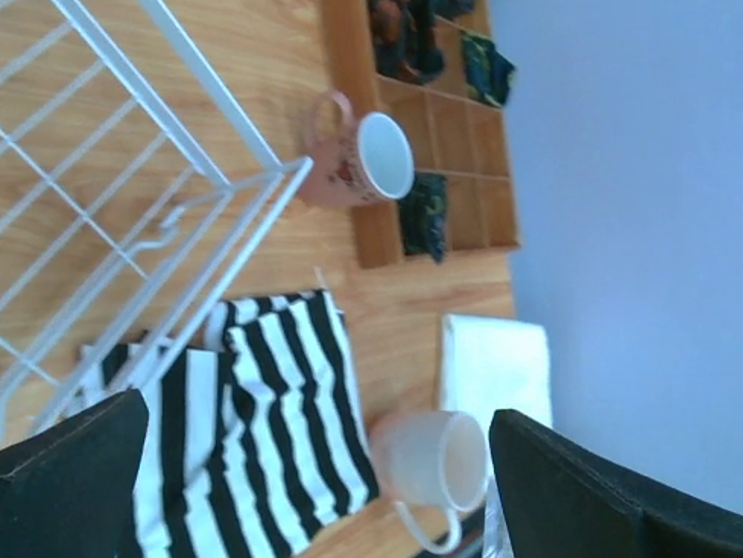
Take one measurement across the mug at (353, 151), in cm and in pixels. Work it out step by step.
Physical size ~ 9.1 cm
Edge pixels: (305, 146), (411, 157)
Size in the image = sqrt((411 - 305)**2 + (157 - 146)**2) = 107 px
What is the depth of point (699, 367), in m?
0.74
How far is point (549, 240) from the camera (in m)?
0.84
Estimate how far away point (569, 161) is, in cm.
80.4
